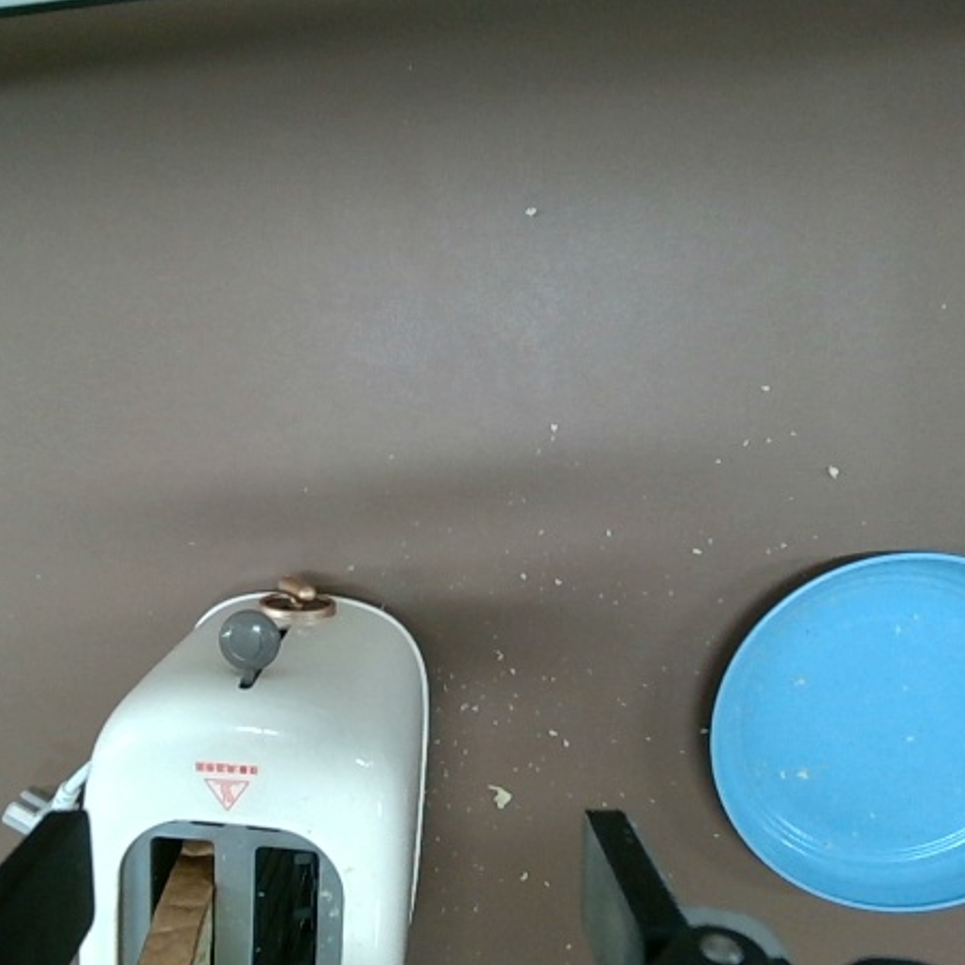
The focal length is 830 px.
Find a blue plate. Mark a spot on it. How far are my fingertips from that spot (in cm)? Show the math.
Where the fingertips would meet: pixel (341, 827), depth: about 16.4 cm
Blue plate: pixel (893, 723), depth: about 44.9 cm
Ahead = object depth - fingertip depth = 44.9 - 16.4 = 28.5 cm
Right of the fingertips: about 28.3 cm
Down from the fingertips: about 5.2 cm
Straight-line distance = sqrt(ahead^2 + right^2 + down^2) = sqrt(28.5^2 + 28.3^2 + 5.2^2) = 40.5 cm
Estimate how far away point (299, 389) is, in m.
0.451
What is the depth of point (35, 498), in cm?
47.1
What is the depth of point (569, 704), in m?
0.466
